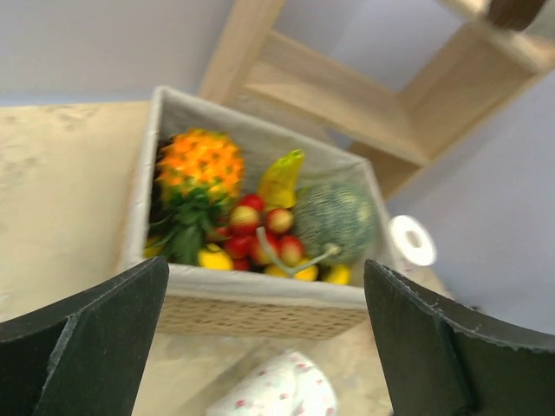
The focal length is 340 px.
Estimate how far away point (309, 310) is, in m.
0.425
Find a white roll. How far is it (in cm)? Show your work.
Location: (413, 242)
Edge pixels: (395, 217), (430, 264)
Span in pixels = √((430 - 395)² + (264 - 217)²) = 59 px
True span ≈ 10.5 cm
Depth = focal length · true span / span in pixels = 340 · 10.5 / 59 = 60.5 cm
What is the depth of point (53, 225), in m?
0.440
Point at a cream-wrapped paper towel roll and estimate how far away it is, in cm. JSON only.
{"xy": [288, 386], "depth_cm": 37.8}
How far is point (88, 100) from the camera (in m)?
0.577
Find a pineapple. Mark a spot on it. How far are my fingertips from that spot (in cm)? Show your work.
Where the fingertips would meet: at (264, 266), depth ≈ 14.8 cm
Pineapple: at (201, 165), depth ≈ 36.9 cm
Forward = object depth - fingertip depth = 36.9 - 14.8 = 22.1 cm
Right of the fingertips ≈ -8.1 cm
Down from the fingertips ≈ -7.4 cm
Straight-line distance = √(forward² + right² + down²) = √(22.1² + (-8.1)² + (-7.4)²) = 24.7 cm
